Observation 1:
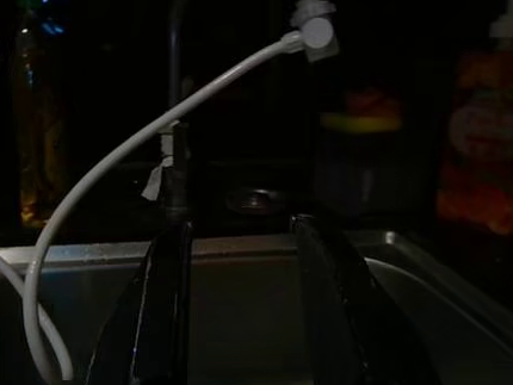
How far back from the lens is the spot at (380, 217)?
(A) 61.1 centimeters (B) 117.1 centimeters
A
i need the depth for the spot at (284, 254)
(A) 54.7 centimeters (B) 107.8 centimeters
A
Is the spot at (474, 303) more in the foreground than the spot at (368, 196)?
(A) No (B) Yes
B
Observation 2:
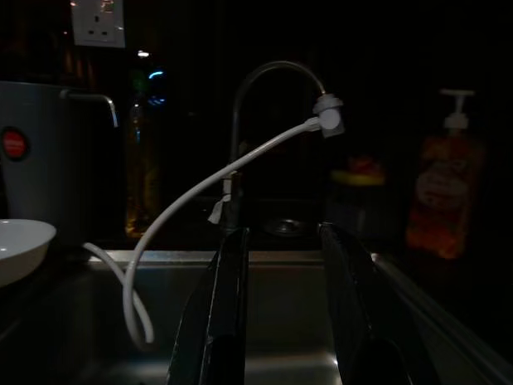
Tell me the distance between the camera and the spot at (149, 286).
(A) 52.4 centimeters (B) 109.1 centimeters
A
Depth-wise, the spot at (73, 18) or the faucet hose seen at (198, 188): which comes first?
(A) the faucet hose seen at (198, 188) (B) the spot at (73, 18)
A
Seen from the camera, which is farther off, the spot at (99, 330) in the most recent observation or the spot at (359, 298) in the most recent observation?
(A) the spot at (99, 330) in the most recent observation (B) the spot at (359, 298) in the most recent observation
A
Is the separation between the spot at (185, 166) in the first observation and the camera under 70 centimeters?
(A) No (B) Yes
B
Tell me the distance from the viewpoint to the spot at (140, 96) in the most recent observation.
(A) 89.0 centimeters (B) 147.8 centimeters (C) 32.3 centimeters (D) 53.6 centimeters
D
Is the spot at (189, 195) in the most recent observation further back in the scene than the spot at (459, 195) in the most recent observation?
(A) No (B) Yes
A
